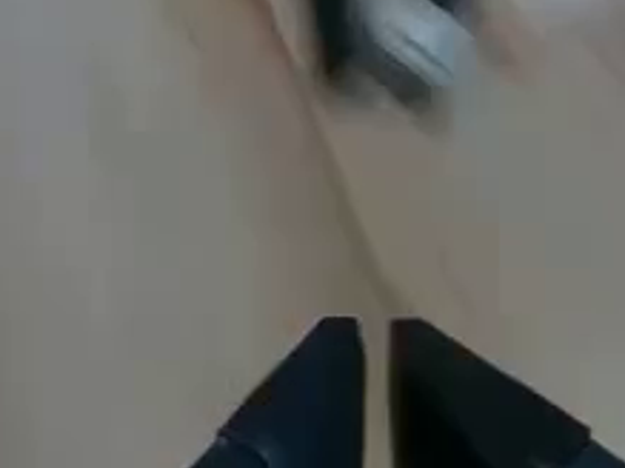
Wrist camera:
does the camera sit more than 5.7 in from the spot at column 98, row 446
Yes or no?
yes
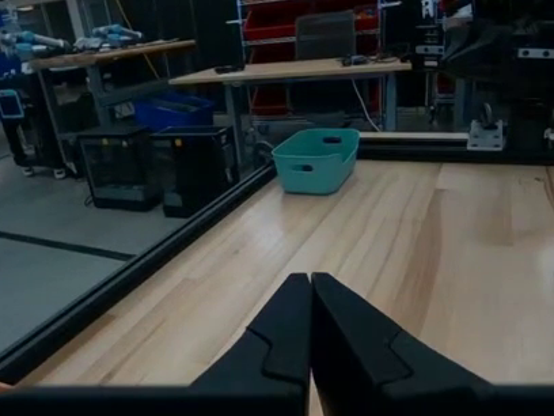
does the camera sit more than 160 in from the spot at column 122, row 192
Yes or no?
no
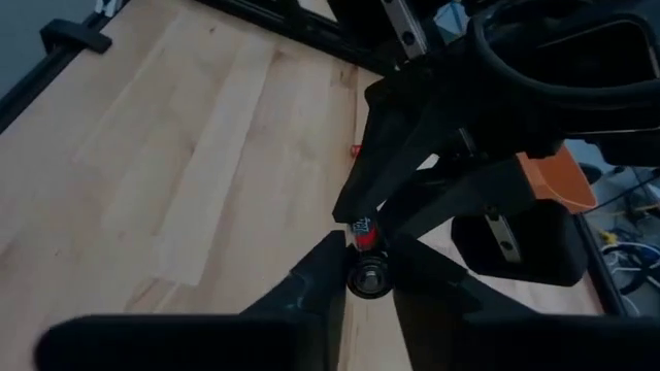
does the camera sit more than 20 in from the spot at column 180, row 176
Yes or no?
no
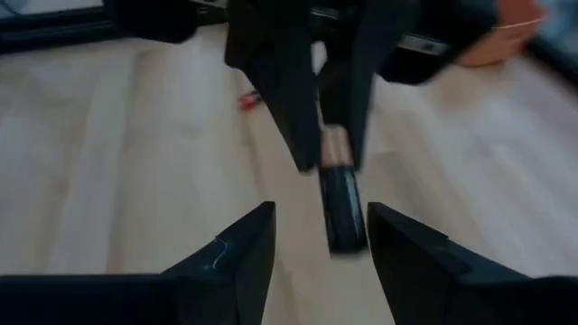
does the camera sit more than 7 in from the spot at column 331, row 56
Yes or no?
no
